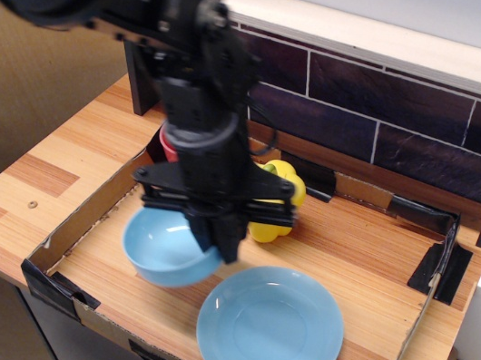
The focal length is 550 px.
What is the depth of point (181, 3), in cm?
22.9
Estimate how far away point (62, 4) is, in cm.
17.8
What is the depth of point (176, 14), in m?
0.228
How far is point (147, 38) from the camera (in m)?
0.224
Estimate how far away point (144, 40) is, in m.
0.235
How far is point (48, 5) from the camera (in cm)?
17.5
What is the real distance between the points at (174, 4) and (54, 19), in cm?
5.8
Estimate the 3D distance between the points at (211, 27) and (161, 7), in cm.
4.0
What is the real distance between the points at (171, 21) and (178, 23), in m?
0.005
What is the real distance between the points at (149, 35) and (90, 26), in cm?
2.8
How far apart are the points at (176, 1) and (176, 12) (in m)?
0.004
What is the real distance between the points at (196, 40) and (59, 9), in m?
0.078
